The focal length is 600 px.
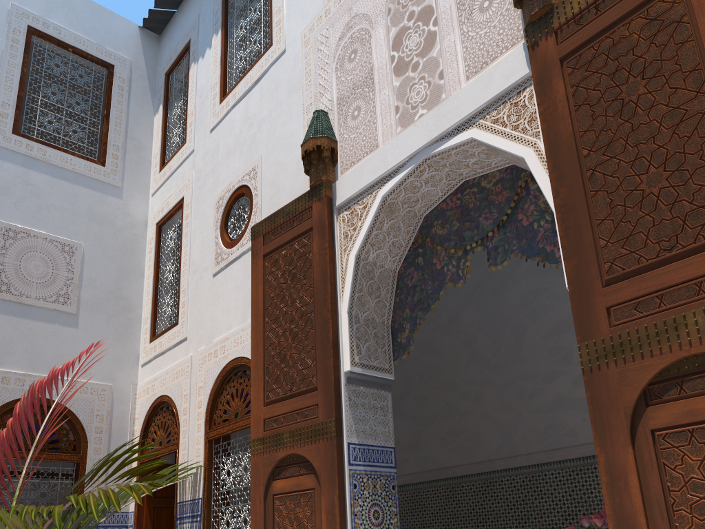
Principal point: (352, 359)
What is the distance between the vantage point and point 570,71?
1.87 meters

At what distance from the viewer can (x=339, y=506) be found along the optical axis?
237 centimetres

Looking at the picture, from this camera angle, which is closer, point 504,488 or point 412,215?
point 412,215

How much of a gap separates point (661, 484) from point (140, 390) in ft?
11.8

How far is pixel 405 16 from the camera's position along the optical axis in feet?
8.69

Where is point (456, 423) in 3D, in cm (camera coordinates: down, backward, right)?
(53, -502, 87)

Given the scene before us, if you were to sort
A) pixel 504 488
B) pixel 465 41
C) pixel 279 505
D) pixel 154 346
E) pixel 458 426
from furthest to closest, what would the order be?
pixel 458 426 → pixel 504 488 → pixel 154 346 → pixel 279 505 → pixel 465 41

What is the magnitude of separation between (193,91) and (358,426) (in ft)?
10.5

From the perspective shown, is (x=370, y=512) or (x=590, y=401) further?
(x=370, y=512)

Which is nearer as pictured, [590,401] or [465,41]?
[590,401]

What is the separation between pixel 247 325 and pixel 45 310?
67.0 inches

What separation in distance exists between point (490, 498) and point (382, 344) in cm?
242

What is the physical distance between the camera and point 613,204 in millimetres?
1687

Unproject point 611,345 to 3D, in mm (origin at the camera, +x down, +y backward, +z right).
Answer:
(-39, -1621, 695)

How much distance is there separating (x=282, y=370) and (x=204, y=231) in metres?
1.57

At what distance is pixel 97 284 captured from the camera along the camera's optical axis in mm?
4350

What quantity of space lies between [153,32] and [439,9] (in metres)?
3.83

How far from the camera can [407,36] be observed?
2616 mm

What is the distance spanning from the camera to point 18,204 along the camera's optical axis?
4127 mm

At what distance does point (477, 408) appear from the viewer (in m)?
4.88

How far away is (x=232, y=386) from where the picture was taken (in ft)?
10.9

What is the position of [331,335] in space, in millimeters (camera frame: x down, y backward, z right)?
(-103, -2578, -90)

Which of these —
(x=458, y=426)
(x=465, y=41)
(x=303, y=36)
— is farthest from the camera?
(x=458, y=426)
